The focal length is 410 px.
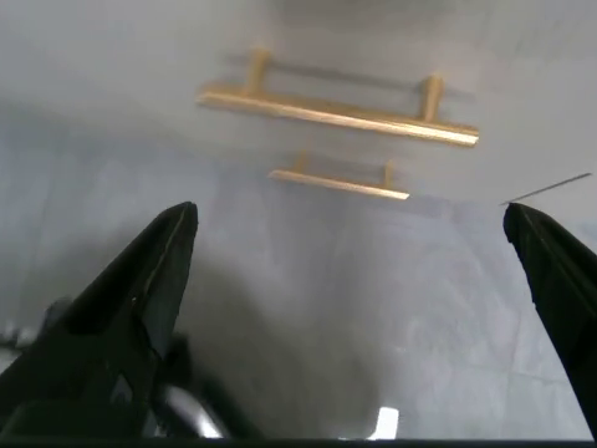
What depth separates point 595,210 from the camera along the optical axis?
1.307 ft

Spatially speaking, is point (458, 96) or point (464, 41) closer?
point (464, 41)

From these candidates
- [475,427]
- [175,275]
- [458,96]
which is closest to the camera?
[175,275]

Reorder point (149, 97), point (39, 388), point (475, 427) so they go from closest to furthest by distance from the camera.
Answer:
1. point (39, 388)
2. point (149, 97)
3. point (475, 427)

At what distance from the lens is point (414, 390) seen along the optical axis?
0.58 metres

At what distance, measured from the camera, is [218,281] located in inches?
25.05

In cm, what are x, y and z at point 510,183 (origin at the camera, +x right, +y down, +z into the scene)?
(19.9, -3.8, 36.9)

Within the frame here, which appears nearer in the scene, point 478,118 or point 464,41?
point 464,41

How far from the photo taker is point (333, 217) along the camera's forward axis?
62.2cm

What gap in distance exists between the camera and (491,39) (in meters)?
0.16

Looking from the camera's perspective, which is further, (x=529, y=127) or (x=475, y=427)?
(x=475, y=427)

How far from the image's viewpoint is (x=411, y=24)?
6.36 inches

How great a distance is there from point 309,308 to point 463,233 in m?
0.26

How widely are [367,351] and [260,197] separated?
28.4 centimetres

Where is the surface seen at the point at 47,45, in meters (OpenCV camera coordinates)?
(-0.159, -0.113, 0.266)

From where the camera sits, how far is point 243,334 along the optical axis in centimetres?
62.9

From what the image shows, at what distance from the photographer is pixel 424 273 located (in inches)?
23.52

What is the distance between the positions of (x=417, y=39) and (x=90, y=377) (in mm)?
169

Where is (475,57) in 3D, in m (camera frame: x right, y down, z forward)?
(0.080, -0.075, 0.177)

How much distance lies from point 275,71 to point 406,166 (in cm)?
19.7

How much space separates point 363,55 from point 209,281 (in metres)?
0.51

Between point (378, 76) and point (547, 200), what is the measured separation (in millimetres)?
290

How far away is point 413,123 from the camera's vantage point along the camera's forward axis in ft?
0.68
